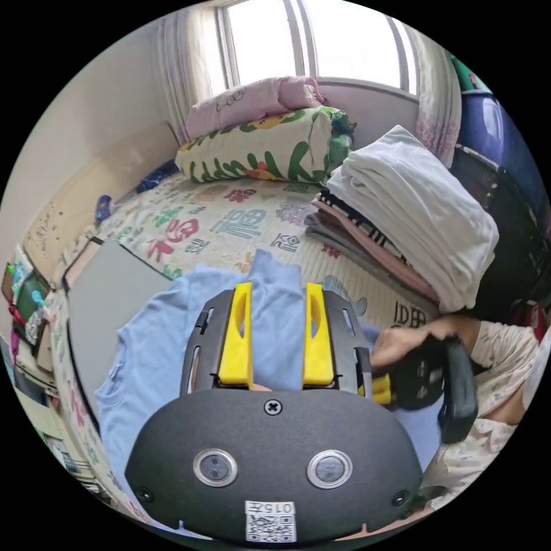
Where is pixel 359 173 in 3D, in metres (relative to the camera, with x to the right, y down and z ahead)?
(0.149, -0.198, 0.236)

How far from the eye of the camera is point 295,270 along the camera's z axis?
1.110ft

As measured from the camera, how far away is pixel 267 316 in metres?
0.270

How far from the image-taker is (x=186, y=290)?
314 mm

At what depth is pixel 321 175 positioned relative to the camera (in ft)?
1.673

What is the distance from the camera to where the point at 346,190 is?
10.37 inches

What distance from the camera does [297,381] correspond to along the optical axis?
21.4cm

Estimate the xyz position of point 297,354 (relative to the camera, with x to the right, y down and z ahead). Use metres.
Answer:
(0.029, 0.114, 0.237)

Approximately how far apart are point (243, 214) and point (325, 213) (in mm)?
273

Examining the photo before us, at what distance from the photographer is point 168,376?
21.9 cm

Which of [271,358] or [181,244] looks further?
[181,244]

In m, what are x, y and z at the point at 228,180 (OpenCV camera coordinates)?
(-0.262, -0.531, 0.733)

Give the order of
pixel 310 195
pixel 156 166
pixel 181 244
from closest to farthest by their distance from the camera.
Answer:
1. pixel 181 244
2. pixel 310 195
3. pixel 156 166

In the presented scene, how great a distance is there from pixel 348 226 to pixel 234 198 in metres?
0.467

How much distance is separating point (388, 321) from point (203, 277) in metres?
0.400

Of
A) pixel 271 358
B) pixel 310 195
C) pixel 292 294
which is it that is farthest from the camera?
pixel 310 195

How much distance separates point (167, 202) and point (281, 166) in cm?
63.1

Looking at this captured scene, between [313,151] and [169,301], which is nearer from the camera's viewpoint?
[169,301]

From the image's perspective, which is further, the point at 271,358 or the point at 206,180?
the point at 206,180

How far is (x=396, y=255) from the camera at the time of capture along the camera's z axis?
28.2 centimetres

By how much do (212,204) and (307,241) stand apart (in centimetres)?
43.4

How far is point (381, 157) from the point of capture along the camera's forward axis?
0.702 ft

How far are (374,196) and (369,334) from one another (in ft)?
0.813
